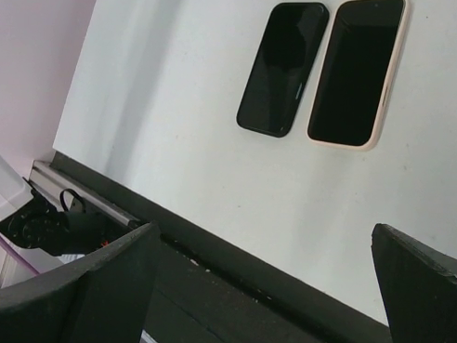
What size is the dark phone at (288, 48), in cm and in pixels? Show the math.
Real size ~ 14.9 cm
Edges: (260, 132), (304, 2)
Size in pixels = sqrt((304 - 260)**2 + (132 - 2)**2) = 137 px
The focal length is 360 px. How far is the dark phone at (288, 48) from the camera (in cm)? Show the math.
Depth = focal length * real size / size in pixels = 360 * 14.9 / 137 = 39.2 cm
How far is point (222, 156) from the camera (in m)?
0.448
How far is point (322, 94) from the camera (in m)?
0.366
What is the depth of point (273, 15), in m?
0.418
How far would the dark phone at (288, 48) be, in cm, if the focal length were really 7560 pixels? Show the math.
Depth = focal length * real size / size in pixels = 7560 * 14.9 / 137 = 822.2 cm
